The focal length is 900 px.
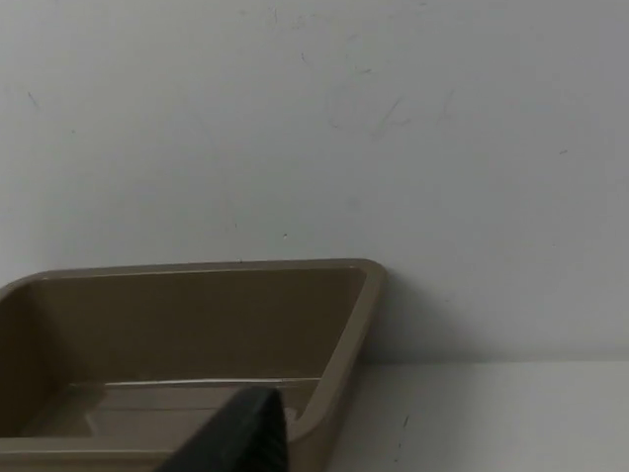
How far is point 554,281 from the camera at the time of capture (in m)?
0.66

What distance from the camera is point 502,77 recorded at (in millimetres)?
603

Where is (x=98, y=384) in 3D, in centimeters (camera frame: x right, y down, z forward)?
(-17.2, 12.0, 76.6)

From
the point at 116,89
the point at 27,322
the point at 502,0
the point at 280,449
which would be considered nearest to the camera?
the point at 280,449

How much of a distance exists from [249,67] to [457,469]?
313 mm

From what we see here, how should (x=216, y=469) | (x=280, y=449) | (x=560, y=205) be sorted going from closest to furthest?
1. (x=216, y=469)
2. (x=280, y=449)
3. (x=560, y=205)

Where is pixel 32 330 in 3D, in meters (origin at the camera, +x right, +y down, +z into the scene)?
(-0.219, 0.073, 0.749)

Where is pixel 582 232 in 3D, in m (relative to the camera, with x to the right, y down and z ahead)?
(0.195, -0.003, 0.638)

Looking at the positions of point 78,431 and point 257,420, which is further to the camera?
point 78,431

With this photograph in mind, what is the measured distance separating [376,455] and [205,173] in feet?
0.81

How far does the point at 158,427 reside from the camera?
692mm

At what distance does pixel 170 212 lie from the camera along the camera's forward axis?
72.1 centimetres

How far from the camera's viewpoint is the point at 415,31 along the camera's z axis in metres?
0.60

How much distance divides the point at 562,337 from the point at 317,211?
21.3cm

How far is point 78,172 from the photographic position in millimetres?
724

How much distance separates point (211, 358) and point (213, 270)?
79 mm

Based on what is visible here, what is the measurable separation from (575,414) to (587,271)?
0.11 metres

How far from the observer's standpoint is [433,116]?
2.063 feet

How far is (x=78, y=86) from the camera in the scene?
0.69 meters

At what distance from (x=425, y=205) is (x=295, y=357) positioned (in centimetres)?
16.1

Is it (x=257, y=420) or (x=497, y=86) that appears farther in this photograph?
(x=497, y=86)

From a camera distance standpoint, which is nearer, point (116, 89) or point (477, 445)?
point (477, 445)

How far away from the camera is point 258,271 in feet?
2.26
